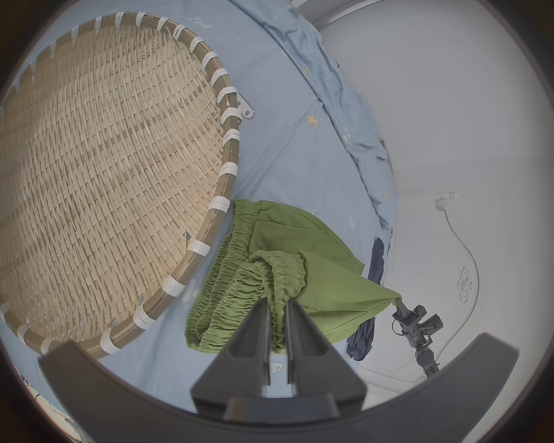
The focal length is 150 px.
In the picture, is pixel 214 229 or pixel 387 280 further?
pixel 387 280

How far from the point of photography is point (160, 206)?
0.11m

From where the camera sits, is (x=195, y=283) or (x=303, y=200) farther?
(x=303, y=200)

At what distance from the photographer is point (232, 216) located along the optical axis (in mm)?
171

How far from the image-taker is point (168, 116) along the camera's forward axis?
0.11 metres

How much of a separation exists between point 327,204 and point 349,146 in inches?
10.33

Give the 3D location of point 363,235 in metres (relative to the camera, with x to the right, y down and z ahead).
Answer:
(0.317, 0.049, 0.501)

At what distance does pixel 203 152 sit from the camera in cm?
12.1

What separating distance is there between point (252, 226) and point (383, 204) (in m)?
0.70

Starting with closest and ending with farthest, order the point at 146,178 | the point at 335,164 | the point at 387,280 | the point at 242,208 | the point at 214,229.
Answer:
the point at 214,229 → the point at 146,178 → the point at 242,208 → the point at 335,164 → the point at 387,280

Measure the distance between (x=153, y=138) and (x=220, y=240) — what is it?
0.13 metres

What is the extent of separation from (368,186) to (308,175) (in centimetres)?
40.8

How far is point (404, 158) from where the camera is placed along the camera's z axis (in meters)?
1.19

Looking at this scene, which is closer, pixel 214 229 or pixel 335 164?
pixel 214 229

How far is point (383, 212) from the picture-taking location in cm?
65.2

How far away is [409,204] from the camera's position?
0.98 meters

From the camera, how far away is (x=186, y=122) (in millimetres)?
113

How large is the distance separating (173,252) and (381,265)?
2.506ft

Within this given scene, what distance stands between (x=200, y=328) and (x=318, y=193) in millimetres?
294

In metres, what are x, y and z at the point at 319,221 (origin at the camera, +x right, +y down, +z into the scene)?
(0.077, -0.001, 0.267)

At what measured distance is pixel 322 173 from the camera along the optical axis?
1.043 feet

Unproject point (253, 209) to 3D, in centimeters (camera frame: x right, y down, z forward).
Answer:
(-2.8, -1.5, 18.1)

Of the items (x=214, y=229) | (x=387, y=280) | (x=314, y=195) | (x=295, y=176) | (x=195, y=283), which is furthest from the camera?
(x=387, y=280)
